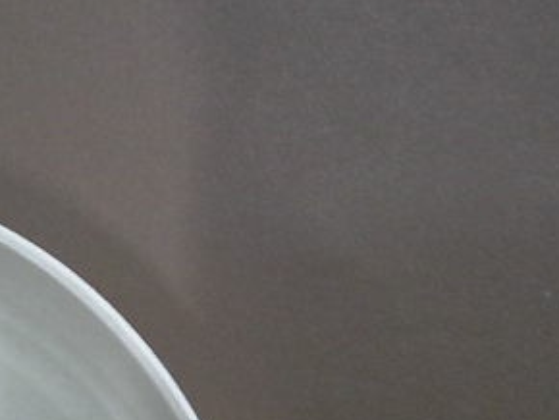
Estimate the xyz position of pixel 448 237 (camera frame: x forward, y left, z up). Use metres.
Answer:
(0.189, -0.035, -0.006)

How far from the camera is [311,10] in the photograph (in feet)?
0.66

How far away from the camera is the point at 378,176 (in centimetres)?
19.3

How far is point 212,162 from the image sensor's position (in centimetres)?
19.8

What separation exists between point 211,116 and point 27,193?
4.5 centimetres

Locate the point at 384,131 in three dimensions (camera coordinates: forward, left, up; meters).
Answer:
(0.195, -0.022, 0.017)

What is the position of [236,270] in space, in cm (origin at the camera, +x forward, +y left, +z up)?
(19.3, 0.9, -1.3)

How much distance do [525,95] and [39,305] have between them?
0.11 metres

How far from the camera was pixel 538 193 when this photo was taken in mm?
189

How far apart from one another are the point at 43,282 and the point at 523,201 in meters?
0.10

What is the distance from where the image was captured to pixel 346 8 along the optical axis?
0.657 feet

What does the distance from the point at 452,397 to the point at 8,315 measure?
3.72 inches

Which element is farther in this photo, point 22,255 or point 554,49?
point 554,49

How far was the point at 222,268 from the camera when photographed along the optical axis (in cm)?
19.4

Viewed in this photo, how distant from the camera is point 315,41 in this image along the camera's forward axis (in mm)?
200

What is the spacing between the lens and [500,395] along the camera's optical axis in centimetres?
18.2

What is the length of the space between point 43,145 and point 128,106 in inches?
0.85

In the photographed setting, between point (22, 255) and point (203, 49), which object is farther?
point (203, 49)

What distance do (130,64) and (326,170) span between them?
51 mm

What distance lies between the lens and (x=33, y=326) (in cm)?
18.4
